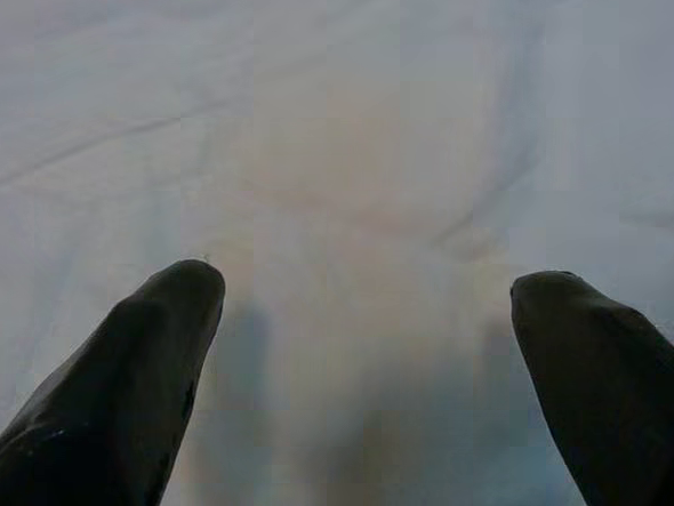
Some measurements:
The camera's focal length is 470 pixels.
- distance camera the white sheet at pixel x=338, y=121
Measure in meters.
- 0.148 meters.
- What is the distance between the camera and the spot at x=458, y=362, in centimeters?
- It's about 12.4 centimeters away.
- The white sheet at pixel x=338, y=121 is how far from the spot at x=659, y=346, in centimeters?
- It comes to 10.8 centimeters.
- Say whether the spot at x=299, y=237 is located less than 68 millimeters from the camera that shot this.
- No
